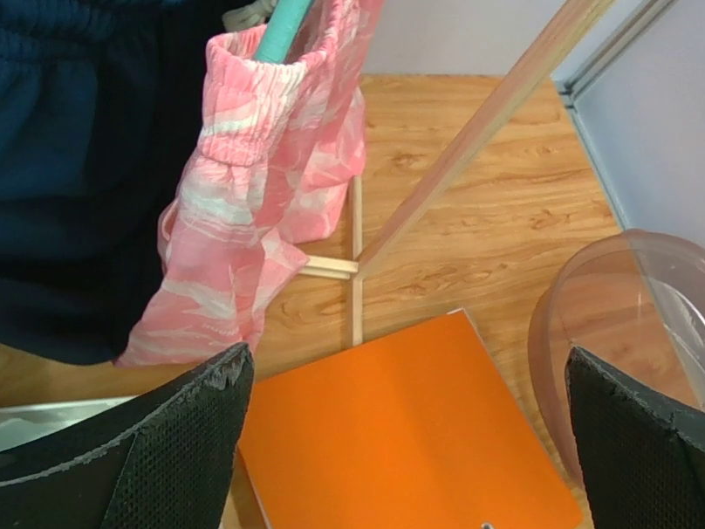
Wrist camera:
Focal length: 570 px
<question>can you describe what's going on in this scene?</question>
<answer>the camera looks down at a wood-look floor, with dark and pink fabric hanging on the left beside a slanted wooden pole. a flat orange box-like object lies on the floor between the gripper's fingers, and a clear pinkish round container sits on the right. pale walls or panels are at the back.</answer>
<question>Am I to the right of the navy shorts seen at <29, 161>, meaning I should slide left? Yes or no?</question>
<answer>Yes</answer>
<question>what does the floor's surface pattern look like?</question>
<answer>light brown wood grain with knots</answer>
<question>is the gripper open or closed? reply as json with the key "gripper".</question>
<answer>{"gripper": "open"}</answer>
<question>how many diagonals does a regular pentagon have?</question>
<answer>a regular pentagon has five diagonals.</answer>
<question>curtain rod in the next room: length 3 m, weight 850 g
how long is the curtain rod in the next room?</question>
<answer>3 m</answer>
